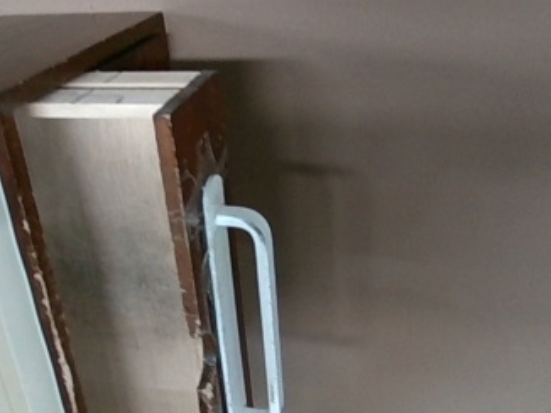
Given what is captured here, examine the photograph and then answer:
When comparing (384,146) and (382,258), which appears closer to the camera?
(384,146)

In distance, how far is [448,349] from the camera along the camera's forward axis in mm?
588

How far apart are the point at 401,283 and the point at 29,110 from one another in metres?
0.34

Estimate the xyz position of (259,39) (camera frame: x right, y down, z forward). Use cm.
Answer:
(-1.3, -12.6, 49.3)

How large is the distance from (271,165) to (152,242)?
0.18 meters

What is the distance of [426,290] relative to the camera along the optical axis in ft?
1.85

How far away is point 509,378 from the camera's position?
1.923ft

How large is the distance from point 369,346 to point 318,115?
0.23m

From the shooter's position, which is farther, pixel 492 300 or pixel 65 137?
pixel 492 300

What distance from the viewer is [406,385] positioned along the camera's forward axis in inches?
24.51

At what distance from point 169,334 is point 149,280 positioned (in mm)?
43

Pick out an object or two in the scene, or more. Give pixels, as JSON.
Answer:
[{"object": "white bar handle", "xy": [247, 319]}]

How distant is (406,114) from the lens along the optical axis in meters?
0.49

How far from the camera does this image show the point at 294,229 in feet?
1.87

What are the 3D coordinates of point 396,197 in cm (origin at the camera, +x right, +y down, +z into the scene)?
(9.5, -0.8, 52.8)

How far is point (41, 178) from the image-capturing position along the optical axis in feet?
1.25

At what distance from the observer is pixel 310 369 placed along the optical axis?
0.65 metres

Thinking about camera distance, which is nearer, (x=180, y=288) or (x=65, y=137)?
(x=65, y=137)
